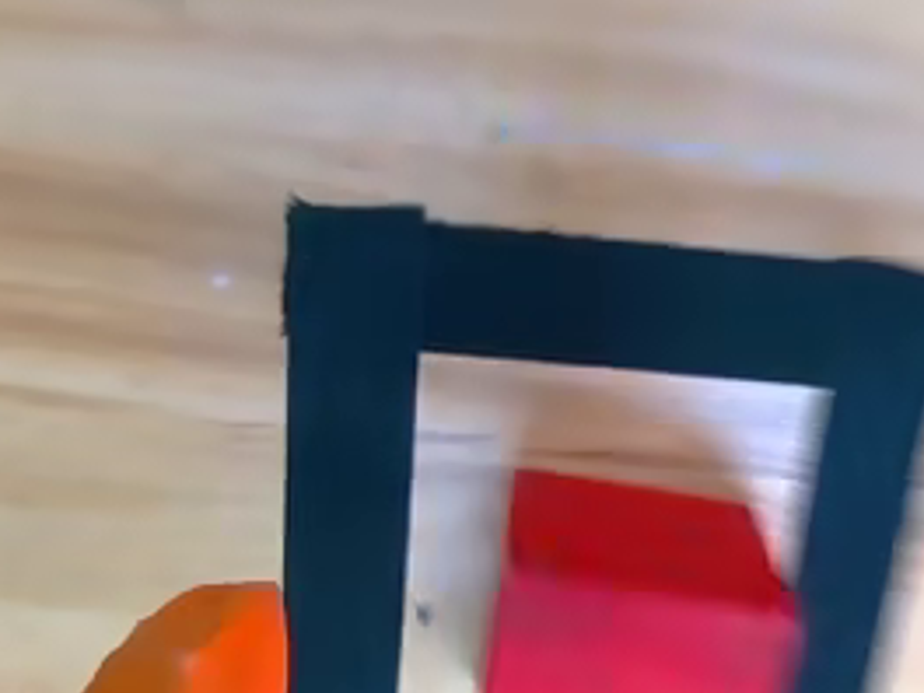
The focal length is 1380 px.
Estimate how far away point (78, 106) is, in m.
0.194
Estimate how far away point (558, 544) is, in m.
0.196
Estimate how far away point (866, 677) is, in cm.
23.6
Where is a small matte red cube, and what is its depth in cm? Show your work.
Pixel: (649, 621)
Opposite edges: (490, 639), (787, 684)
Size in pixels = √((787 − 490)² + (684 − 639)²) = 300 px
Real size ≈ 4.1 cm
Distance from the camera = focal length × real size ÷ size in pixels = 1380 × 4.1 ÷ 300 = 18.9 cm
